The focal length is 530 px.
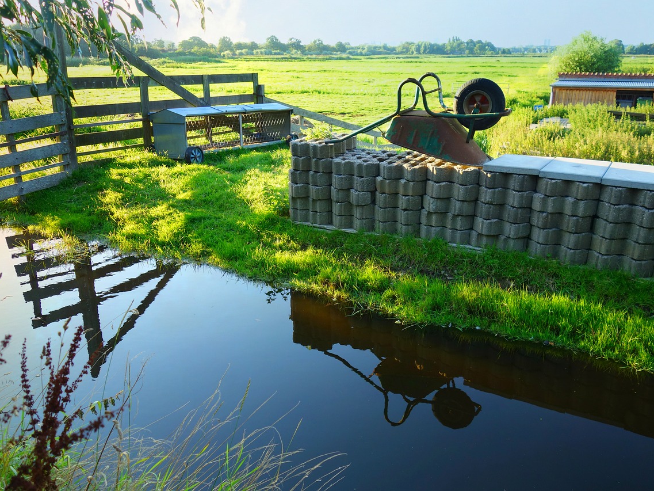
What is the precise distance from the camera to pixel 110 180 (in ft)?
34.4

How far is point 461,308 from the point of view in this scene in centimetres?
579

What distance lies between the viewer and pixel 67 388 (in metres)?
2.35

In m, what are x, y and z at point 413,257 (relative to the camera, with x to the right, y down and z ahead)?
(1.12, 0.15, 6.89)

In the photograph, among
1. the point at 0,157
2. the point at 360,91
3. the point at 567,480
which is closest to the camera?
the point at 567,480

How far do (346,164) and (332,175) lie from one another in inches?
13.1

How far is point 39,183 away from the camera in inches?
393

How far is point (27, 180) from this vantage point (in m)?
10.1

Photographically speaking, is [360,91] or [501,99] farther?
[360,91]

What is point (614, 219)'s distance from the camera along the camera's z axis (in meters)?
6.02

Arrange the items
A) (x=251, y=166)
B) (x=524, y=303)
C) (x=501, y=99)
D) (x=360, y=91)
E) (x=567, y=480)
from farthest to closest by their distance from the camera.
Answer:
1. (x=360, y=91)
2. (x=251, y=166)
3. (x=501, y=99)
4. (x=524, y=303)
5. (x=567, y=480)

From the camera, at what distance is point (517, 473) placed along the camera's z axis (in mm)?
3588

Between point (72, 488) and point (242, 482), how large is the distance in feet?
3.33

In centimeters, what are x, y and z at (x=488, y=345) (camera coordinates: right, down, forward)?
(159, 99, 527)

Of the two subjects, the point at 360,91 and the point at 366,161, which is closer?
the point at 366,161

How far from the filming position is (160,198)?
9.70m

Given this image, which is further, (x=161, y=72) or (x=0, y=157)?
(x=161, y=72)

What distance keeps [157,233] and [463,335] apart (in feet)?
16.1

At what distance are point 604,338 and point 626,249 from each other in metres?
1.52

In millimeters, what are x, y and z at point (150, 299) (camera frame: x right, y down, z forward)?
(-2077, 635, 6208)

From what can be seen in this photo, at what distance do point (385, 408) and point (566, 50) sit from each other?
50313 millimetres

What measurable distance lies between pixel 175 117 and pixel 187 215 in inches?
164

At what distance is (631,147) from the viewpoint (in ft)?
31.5
